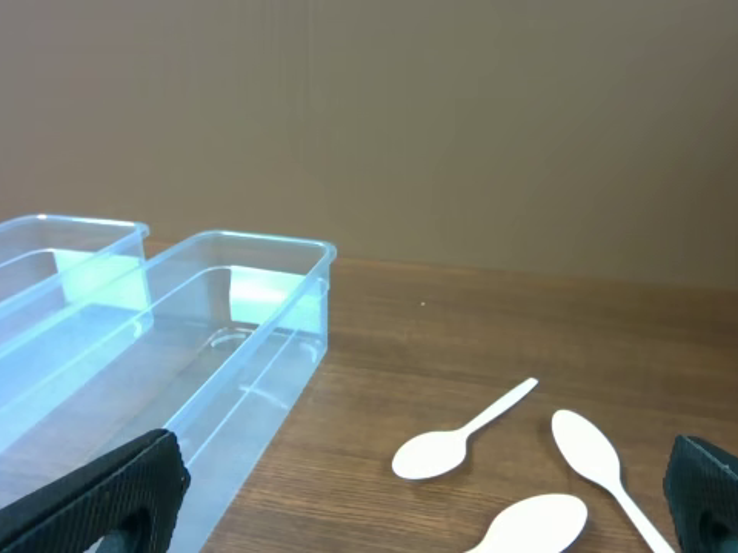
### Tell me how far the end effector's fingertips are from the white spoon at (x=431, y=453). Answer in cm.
approx. 25.9 cm

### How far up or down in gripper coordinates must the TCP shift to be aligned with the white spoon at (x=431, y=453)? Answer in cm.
down by 18.0 cm

